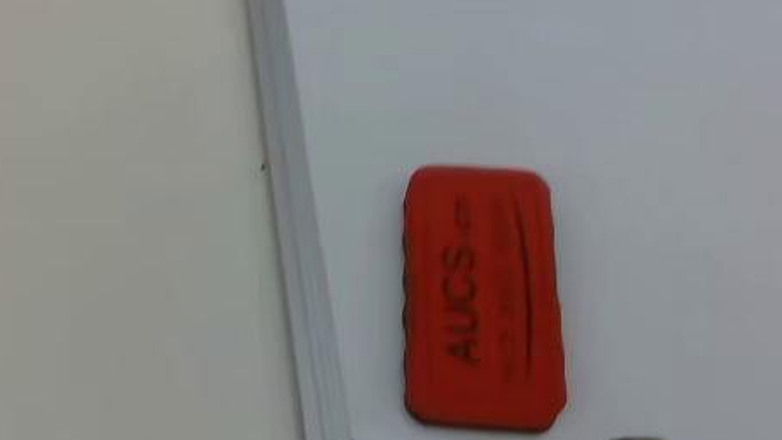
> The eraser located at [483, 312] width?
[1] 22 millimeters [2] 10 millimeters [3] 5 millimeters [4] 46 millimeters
[4] 46 millimeters
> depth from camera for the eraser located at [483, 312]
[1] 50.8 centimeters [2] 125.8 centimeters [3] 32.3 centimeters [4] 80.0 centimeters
[3] 32.3 centimeters
